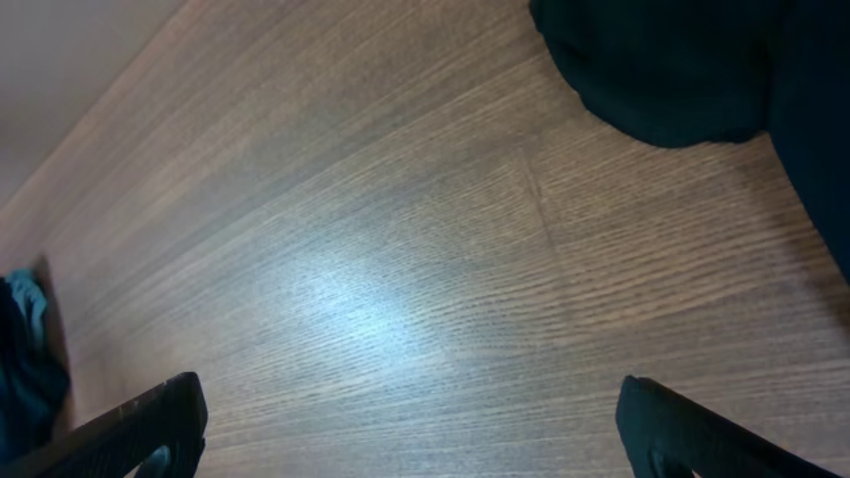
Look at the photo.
Operator: Along the direction of approach, how far does the dark cloth at (704,71) lie ahead of the tips? Roughly is fine.
Robot: 108 millimeters
Operator: Determine the vertical component, in the gripper camera image, of the dark cloth at (704,71)'s offset from the gripper's pointing line. Roughly is fine.
Robot: Up: 61 millimeters
Operator: Sideways distance, fingertips to the dark cloth at (704,71)? Roughly is fine.
Robot: Right: 111 millimeters
